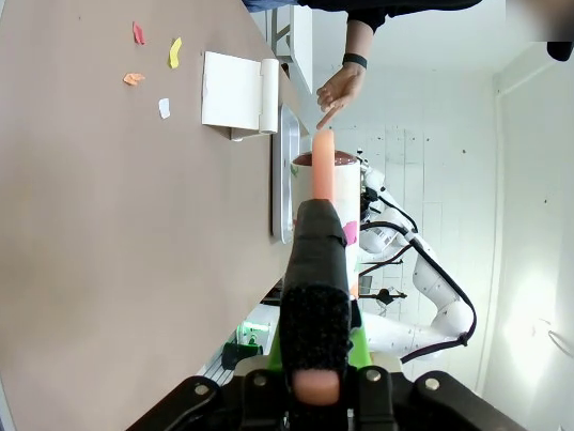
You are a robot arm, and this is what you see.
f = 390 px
Input: How far does the camera sit from the table seen at x=87, y=245? In cm, please. A rough figure will do.
Output: ~27 cm
Input: How far off is the spot at x=244, y=118 from whoever took this picture? In cm, please. A rough figure will do.
Output: ~52 cm
Input: Estimate the camera's range to the spot at x=140, y=168. In cm, please. A rough figure will do.
Output: ~35 cm
Input: Of the spot at x=486, y=165 and the spot at x=32, y=37, which has the smaller depth?
Output: The spot at x=32, y=37
Input: Given the spot at x=536, y=327 and the spot at x=190, y=44, return the one farther from the camera.
Output: The spot at x=536, y=327
Input: Depth estimate for the spot at x=26, y=268, please. In cm, please. A rough figure will do.
Output: ~21 cm
Input: How far is the table seen at x=87, y=245 to the spot at x=26, y=268? In cm, please. A rough figure will do.
Output: ~7 cm
Input: what is distance between the spot at x=244, y=118 and the spot at x=140, y=168
In cm, please. A rough figure will do.
Output: ~21 cm
